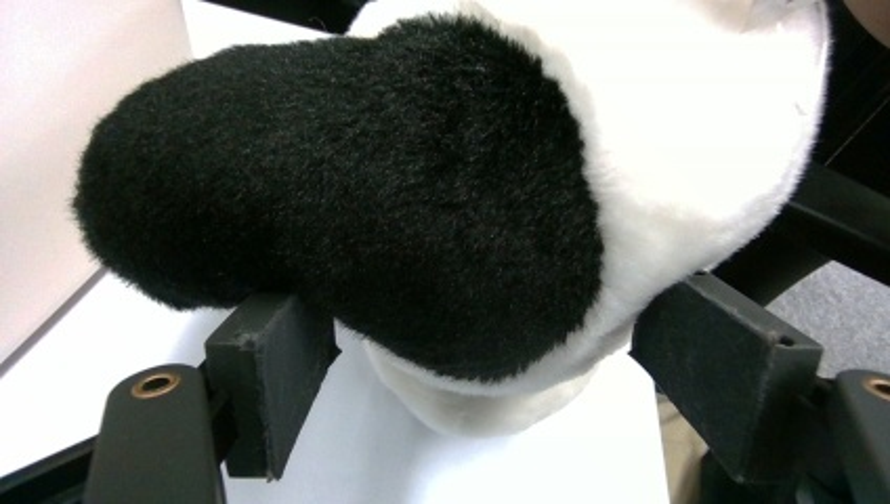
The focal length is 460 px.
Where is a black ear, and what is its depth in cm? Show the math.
Location: (347, 171)
Edge pixels: (115, 110), (597, 232)
Apparent size = √((597 - 115)² + (232 - 110)²) = 497 px
Actual size ≈ 7.9 cm
Distance from the camera = focal length × actual size / apparent size = 460 × 7.9 / 497 = 7.3 cm
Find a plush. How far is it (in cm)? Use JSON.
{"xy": [469, 171], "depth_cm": 6.9}
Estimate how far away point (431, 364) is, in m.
0.08
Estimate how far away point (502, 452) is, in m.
0.23
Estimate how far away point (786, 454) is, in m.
0.07
